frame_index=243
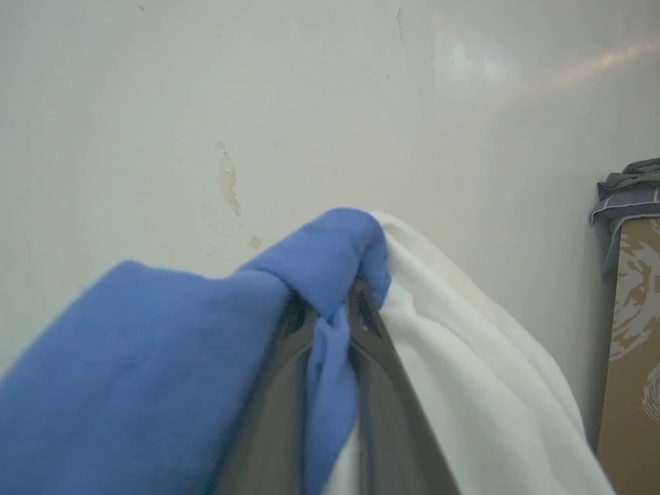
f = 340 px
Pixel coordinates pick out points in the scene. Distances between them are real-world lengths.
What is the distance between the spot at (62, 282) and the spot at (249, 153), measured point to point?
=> It's about 239mm.
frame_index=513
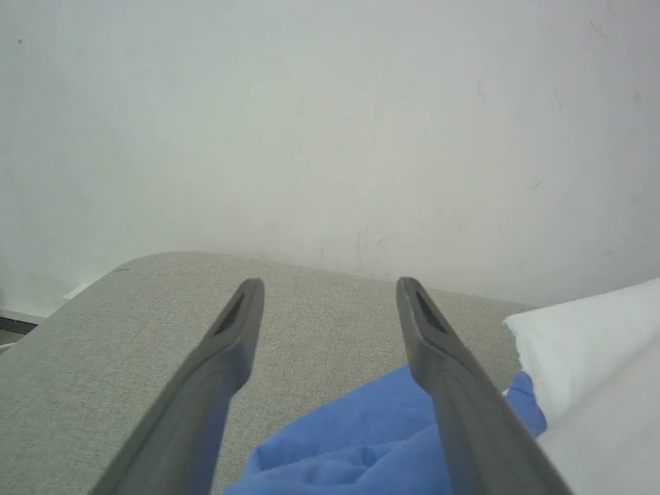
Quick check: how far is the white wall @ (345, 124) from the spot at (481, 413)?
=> ~468mm
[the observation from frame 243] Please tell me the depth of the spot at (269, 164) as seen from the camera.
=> Roughly 433mm from the viewpoint.
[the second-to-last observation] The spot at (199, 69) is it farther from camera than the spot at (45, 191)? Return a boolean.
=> True
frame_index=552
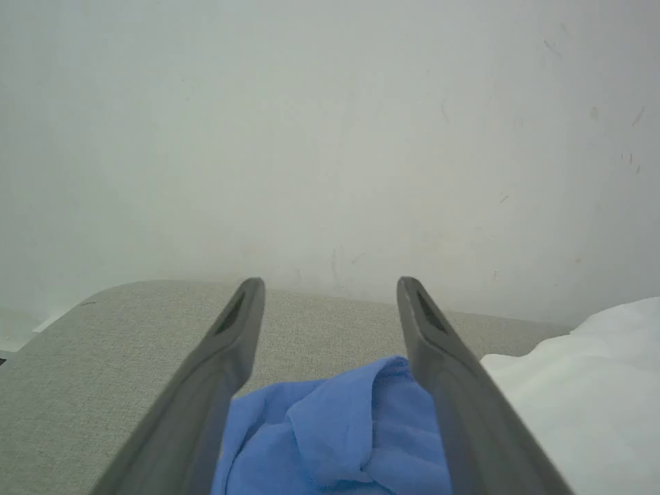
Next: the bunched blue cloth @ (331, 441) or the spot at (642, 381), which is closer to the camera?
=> The nearer one is the bunched blue cloth @ (331, 441).
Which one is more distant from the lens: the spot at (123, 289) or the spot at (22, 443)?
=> The farther one is the spot at (123, 289).
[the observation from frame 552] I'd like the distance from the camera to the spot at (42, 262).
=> About 601mm from the camera.
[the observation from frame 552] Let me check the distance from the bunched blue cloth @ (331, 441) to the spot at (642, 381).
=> Close to 260mm.
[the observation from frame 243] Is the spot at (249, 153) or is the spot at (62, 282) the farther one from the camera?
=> The spot at (249, 153), by depth.
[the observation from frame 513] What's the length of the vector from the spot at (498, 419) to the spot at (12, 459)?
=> Best guess: 272mm.
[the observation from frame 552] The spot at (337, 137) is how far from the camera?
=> 478mm from the camera.
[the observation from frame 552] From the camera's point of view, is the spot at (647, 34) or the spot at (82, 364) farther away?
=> The more distant is the spot at (647, 34).
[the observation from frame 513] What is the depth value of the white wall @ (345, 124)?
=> Looks like 481mm.
